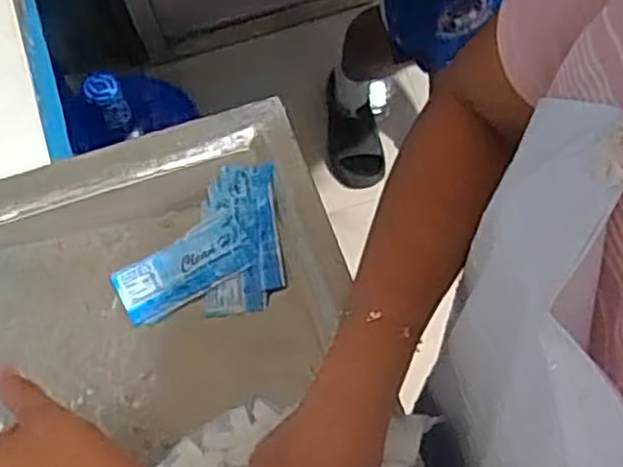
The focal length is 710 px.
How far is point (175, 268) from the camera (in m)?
0.551
